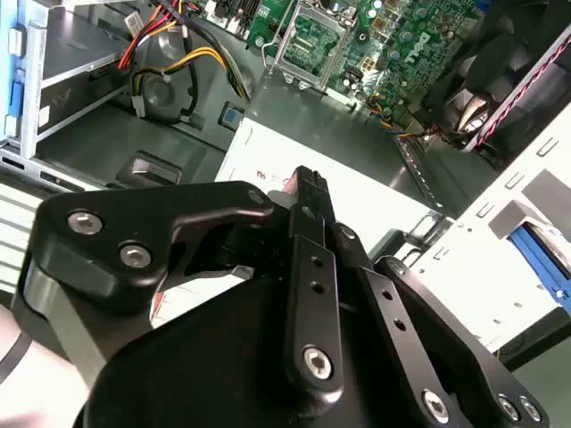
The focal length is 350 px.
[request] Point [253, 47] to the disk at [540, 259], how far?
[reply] approximately 32.8 cm
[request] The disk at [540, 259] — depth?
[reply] approximately 32.9 cm
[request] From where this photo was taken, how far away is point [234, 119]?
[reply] approximately 34.7 cm
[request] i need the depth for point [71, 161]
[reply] approximately 25.1 cm
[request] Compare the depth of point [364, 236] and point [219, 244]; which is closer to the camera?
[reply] point [219, 244]
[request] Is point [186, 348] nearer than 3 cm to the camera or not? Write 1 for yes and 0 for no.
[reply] 0
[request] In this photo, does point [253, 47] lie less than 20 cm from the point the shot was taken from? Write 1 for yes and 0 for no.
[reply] 0
